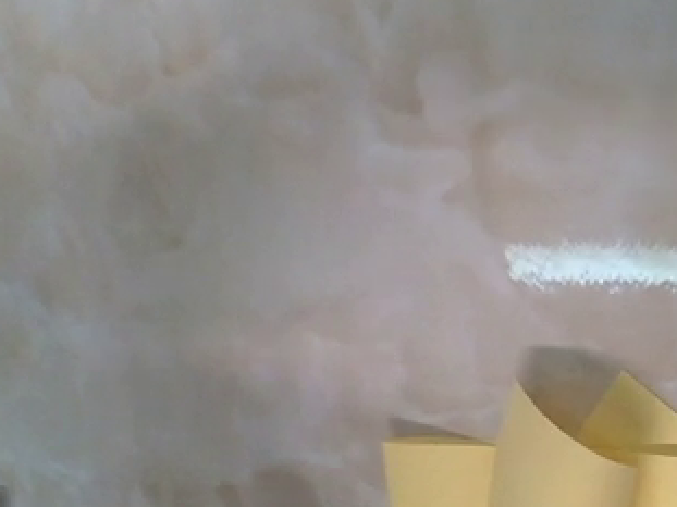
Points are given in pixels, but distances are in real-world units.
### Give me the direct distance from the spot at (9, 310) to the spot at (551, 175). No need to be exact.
About 0.21 meters.

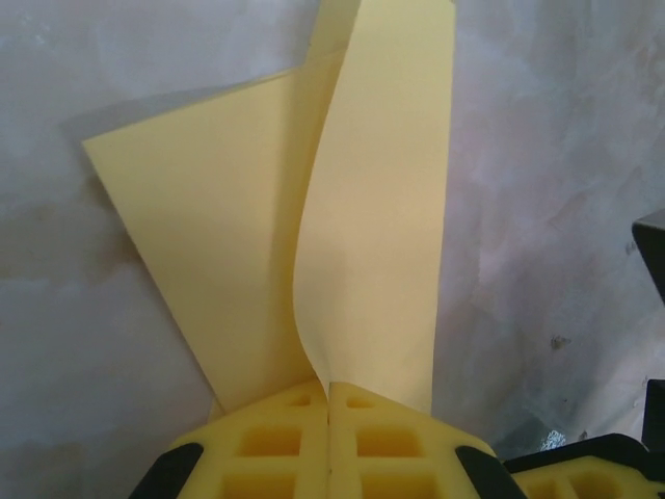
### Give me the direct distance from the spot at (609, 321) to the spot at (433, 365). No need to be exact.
About 0.09 meters.

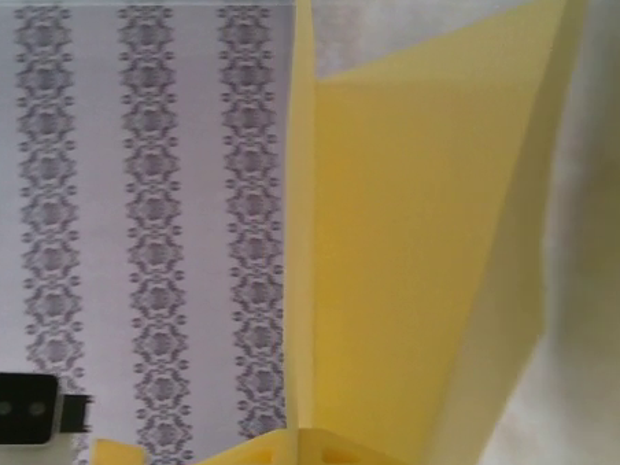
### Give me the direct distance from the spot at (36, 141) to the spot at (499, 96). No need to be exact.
About 0.66 meters.

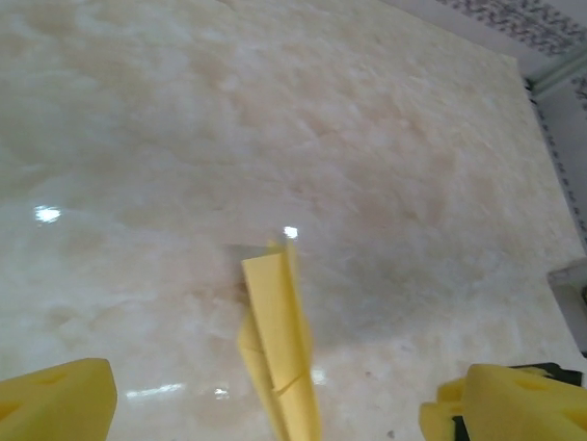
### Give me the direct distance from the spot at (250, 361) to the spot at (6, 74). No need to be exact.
About 0.28 meters.

